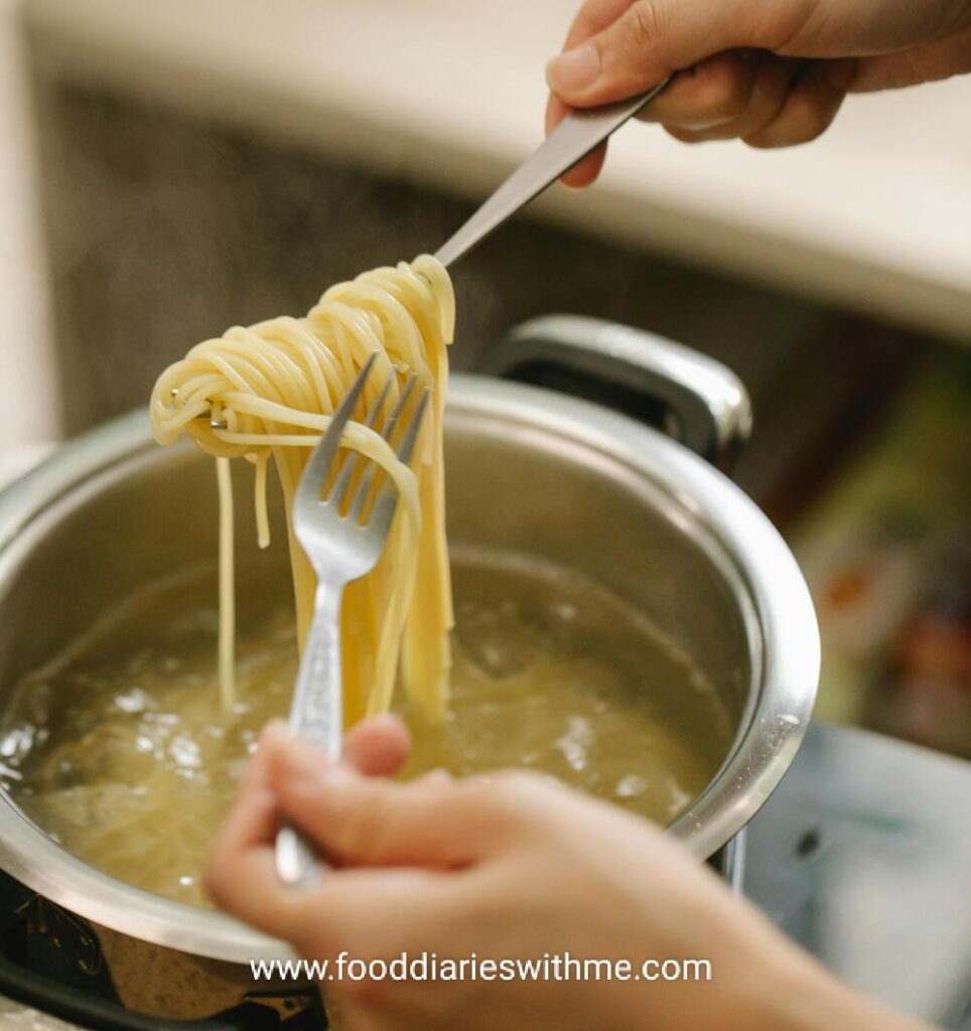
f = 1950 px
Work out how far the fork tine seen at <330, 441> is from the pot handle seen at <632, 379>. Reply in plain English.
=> About 0.189 m apart.
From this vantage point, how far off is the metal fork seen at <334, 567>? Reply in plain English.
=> Somewhere near 0.604 m.
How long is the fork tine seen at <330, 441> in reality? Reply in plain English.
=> 0.055 m end to end.
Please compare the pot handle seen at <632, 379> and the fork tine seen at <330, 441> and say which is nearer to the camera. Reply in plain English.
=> The fork tine is closer to the camera.
